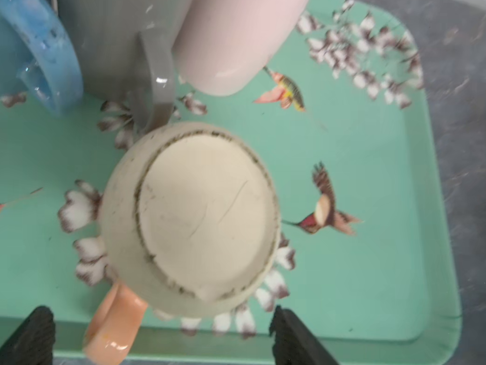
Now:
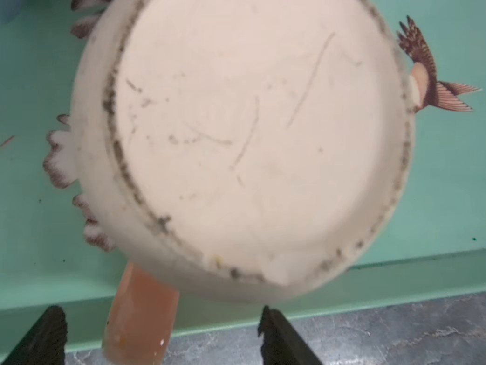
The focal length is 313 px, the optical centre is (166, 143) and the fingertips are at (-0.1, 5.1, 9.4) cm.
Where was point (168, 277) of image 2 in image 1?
[144, 289]
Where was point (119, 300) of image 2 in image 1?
[103, 312]
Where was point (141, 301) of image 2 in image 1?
[121, 310]
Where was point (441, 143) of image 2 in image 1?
[334, 254]
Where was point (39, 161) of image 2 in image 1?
[56, 209]
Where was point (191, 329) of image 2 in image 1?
[142, 355]
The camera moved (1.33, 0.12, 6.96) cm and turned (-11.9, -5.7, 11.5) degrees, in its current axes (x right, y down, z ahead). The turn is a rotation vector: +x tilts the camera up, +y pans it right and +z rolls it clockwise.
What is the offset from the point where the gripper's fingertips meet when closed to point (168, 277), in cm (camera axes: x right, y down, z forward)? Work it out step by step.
Same point in image 1: (144, 289)
Lens distortion: small, but non-square pixels can throw off triangulation
Depth ≈ 7.0 cm
Right of the camera ≈ 0.0 cm
Down from the camera ≈ 2.8 cm
Offset = (right, down, depth) − fingertips = (0.0, 2.8, 7.0) − (-0.1, 5.1, 9.4) = (0.1, -2.3, -2.4) cm
Is that point where the fingertips would close? no
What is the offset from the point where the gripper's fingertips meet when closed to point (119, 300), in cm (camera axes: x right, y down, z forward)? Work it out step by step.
Same point in image 1: (103, 312)
Lens distortion: small
Without the rotation = (103, 312) rotated by (11.9, 5.7, -11.5) degrees = (164, 240)
Parallax in y = 240 − 300 = -60 px
Pixels from centre = 240 − 143 = 97 px
Depth = (focal length × move down − pixels from centre × move ahead) / parallax = (313 × 0.12 − 97 × 6.96) / (-60) = (37.56 − 675.12) / (-60) = -637.56 / (-60) = 10.6 cm
Right of the camera ≈ -1.6 cm
Down from the camera ≈ 5.0 cm
Offset = (right, down, depth) − fingertips = (-1.6, 5.0, 10.6) − (-0.1, 5.1, 9.4) = (-1.5, -0.1, 1.2) cm
Is that point where the fingertips would close? maybe
